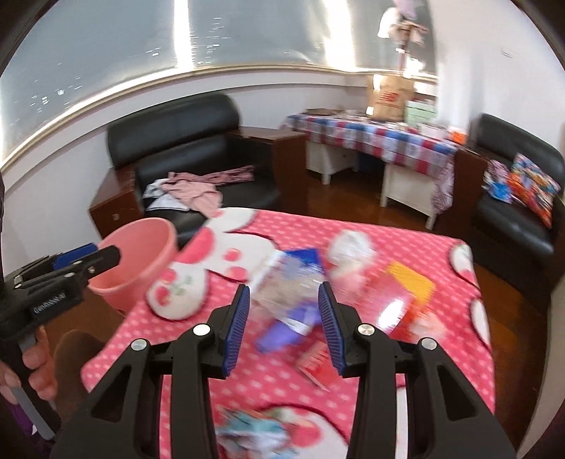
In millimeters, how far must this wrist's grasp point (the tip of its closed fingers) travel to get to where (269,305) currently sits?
116

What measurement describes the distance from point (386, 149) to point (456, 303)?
1114 mm

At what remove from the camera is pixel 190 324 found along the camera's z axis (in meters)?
0.253

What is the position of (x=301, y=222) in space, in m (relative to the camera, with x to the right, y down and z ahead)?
(0.032, -0.018, 0.400)

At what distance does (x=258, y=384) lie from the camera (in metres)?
0.191

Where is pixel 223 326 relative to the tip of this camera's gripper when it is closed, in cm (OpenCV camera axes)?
(-2.5, 0.2, -4.9)

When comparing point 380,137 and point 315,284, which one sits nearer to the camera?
point 315,284

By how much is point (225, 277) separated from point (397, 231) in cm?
30.1

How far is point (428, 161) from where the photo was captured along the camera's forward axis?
92.7 cm

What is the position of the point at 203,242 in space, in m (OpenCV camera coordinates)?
(-0.147, 0.018, 0.381)

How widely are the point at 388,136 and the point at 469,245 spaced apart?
0.757 metres

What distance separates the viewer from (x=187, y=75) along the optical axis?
37.61 inches

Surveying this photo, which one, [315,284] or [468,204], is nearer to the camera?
[315,284]

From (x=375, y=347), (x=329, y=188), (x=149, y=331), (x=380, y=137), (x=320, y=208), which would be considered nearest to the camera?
(x=375, y=347)

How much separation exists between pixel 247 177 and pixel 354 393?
0.886 meters

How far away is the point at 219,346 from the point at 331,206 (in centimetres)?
141.5

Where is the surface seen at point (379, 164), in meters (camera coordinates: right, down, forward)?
(0.871, -0.616, 1.771)

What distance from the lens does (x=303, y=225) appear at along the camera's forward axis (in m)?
0.396

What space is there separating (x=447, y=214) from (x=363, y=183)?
2.815 feet

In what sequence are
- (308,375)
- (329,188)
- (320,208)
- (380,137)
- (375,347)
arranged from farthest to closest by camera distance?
(329,188), (320,208), (380,137), (308,375), (375,347)

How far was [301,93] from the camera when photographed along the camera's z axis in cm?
158.5

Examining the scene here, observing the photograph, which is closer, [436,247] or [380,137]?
[436,247]

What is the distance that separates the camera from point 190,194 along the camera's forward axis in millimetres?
805

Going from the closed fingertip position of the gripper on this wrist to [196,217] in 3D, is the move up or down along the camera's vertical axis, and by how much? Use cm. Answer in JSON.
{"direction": "up", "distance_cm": 9.1}

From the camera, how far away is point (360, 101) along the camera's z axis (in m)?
1.853

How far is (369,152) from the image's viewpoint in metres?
1.206

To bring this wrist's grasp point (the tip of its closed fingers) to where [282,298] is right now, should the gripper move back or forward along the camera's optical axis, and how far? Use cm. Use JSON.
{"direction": "forward", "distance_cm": 10.5}
